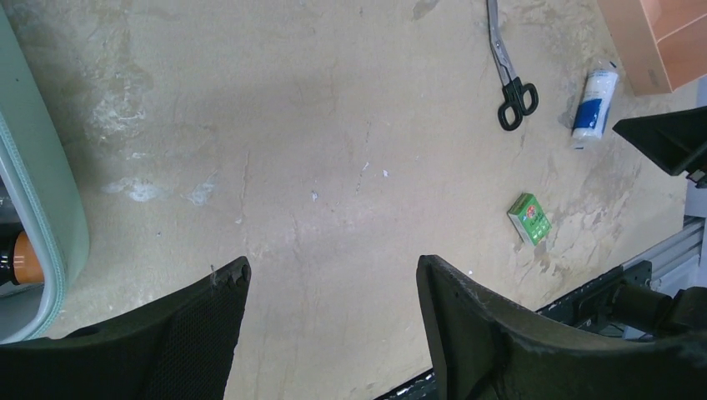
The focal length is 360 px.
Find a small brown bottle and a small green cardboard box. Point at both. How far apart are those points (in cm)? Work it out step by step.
Small brown bottle: pixel (21, 270), depth ≈ 18.3 cm
Small green cardboard box: pixel (526, 214), depth ≈ 40.8 cm
Gap in the image plane ≈ 36.6 cm
Depth gap = 40.8 - 18.3 = 22.5 cm
Total distance = √(gap in the image plane² + depth gap²) = √(36.6² + 22.5²) = 43.0 cm
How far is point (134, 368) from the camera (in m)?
0.069
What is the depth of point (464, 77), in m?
0.355
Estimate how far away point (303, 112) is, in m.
0.284
